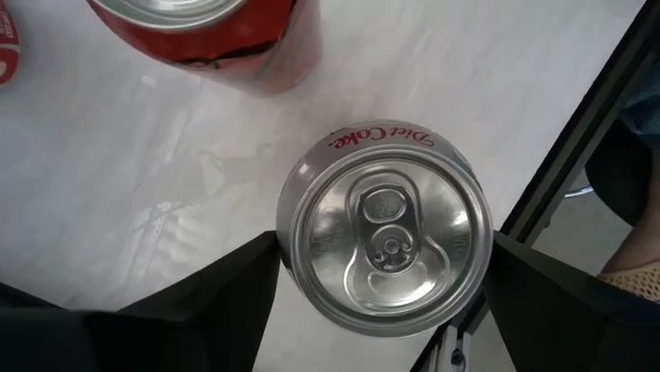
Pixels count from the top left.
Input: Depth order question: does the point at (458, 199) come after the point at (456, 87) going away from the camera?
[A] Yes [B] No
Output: B
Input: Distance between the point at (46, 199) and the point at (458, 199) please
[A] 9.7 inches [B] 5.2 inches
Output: A
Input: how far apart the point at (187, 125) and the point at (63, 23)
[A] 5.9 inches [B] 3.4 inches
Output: B
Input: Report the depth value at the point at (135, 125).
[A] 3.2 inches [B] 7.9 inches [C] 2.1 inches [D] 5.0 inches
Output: B
